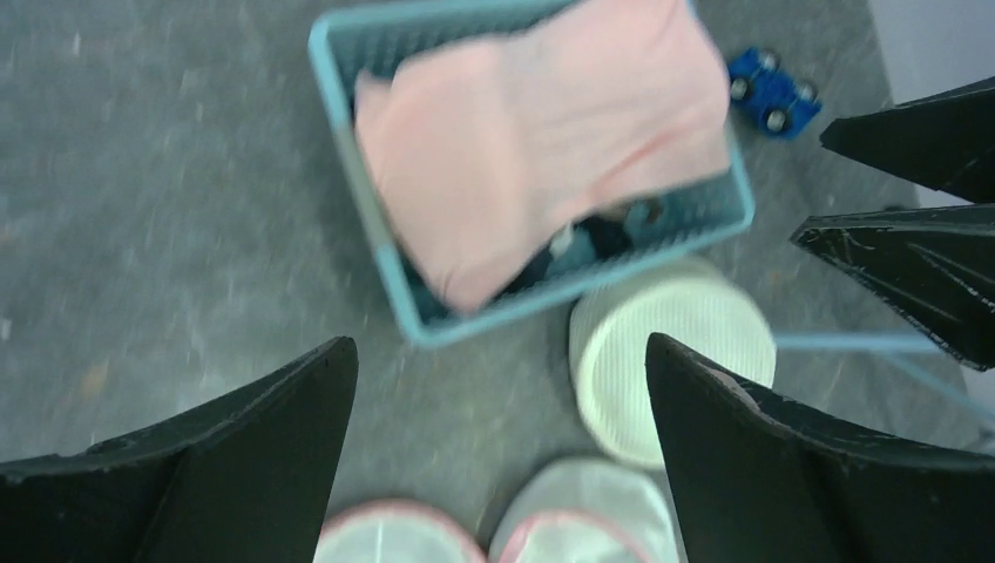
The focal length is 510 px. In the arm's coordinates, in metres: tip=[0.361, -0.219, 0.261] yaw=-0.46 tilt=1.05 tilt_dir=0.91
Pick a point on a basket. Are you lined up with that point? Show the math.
Basket: pixel (364, 35)
Spot straight below the gripper: (392, 349)
Error right in the picture ~ -0.034 m
Error up in the picture ~ 0.201 m
Picture right, in the arm's axes = (cos(yaw), sin(yaw)) = (cos(-0.46), sin(-0.46)) = (0.896, -0.444)
Picture up, in the arm's axes = (-sin(yaw), cos(yaw)) = (0.444, 0.896)
Move = error right * picture right + error up * picture up = -0.034 * (0.896, -0.444) + 0.201 * (0.444, 0.896) = (0.059, 0.195) m
Target = tip + move = (0.361, -0.219) + (0.059, 0.195) = (0.420, -0.024) m
Distance to move = sqrt(0.059**2 + 0.195**2) = 0.204 m
Lined up (within 0.02 m)? 0.204 >= 0.02, so no
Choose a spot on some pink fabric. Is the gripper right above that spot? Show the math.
Pink fabric: pixel (527, 128)
Spot straight below the gripper: (392, 349)
Error right in the picture ~ 0.074 m
Error up in the picture ~ 0.147 m
Picture right, in the arm's axes = (cos(yaw), sin(yaw)) = (cos(-0.46), sin(-0.46)) = (0.896, -0.444)
Picture up, in the arm's axes = (-sin(yaw), cos(yaw)) = (0.444, 0.896)
Move = error right * picture right + error up * picture up = 0.074 * (0.896, -0.444) + 0.147 * (0.444, 0.896) = (0.132, 0.099) m
Target = tip + move = (0.361, -0.219) + (0.132, 0.099) = (0.493, -0.120) m
Distance to move = sqrt(0.132**2 + 0.099**2) = 0.165 m
Lined up (within 0.02 m)? 0.165 >= 0.02, so no
